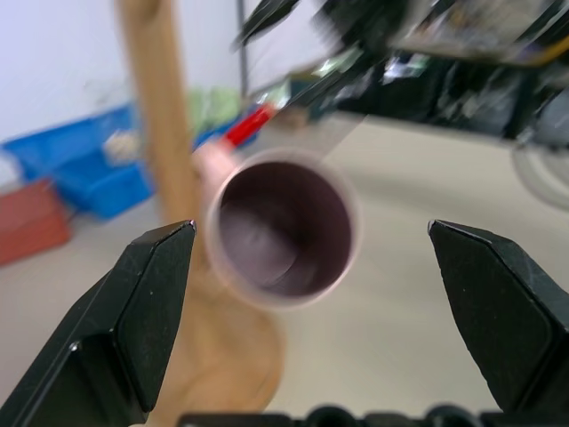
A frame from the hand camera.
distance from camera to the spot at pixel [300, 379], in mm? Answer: 282 mm from the camera.
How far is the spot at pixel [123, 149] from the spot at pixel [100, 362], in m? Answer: Close to 0.588 m.
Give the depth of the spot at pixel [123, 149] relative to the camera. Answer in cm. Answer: About 58.1 cm.
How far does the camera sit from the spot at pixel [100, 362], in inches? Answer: The depth is 2.3 in.
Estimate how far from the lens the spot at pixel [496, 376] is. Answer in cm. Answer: I'd estimate 7.3 cm.
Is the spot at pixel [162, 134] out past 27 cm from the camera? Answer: no
